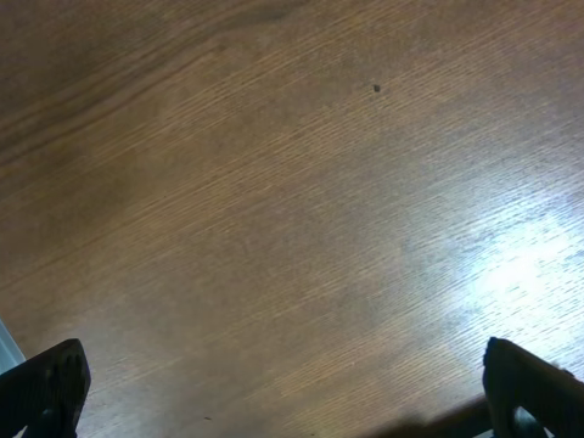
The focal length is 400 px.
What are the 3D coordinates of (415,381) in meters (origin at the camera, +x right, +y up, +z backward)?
(0.093, -0.123, -0.301)

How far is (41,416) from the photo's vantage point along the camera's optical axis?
0.081 meters

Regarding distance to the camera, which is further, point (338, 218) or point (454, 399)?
point (454, 399)

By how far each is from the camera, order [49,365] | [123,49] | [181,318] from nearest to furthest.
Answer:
1. [49,365]
2. [123,49]
3. [181,318]

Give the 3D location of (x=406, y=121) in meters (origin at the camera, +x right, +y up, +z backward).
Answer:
(0.077, 0.066, -0.269)

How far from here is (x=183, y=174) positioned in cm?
27.1

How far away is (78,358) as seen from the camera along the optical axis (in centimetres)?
9.3

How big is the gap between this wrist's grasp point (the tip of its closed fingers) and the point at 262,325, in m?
0.202

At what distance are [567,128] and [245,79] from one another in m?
0.221

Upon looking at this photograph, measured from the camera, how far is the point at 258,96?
0.264 m

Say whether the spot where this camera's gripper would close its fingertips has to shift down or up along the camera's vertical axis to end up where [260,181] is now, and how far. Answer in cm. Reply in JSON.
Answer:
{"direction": "up", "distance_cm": 6.0}

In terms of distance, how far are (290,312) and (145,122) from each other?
0.552ft

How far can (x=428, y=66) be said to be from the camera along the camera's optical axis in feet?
0.865

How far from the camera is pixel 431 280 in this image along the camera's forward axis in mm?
288

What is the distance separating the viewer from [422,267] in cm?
28.6

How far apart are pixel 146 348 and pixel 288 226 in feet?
0.464

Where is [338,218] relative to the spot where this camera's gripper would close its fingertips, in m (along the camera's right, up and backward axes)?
(0.036, 0.035, -0.184)

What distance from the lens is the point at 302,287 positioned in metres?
0.287

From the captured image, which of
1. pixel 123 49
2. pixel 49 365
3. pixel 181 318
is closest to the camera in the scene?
pixel 49 365

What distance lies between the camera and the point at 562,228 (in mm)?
284

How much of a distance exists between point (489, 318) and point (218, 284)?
200mm

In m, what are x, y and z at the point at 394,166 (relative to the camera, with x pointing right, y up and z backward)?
(0.070, 0.036, -0.274)

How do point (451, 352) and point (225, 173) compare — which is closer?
point (225, 173)

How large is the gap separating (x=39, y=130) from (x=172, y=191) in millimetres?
100

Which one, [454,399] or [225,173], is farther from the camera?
[454,399]

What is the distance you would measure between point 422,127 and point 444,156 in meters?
0.025

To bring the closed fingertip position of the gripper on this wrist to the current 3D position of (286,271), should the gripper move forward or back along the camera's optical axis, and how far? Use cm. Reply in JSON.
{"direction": "forward", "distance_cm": 19.0}
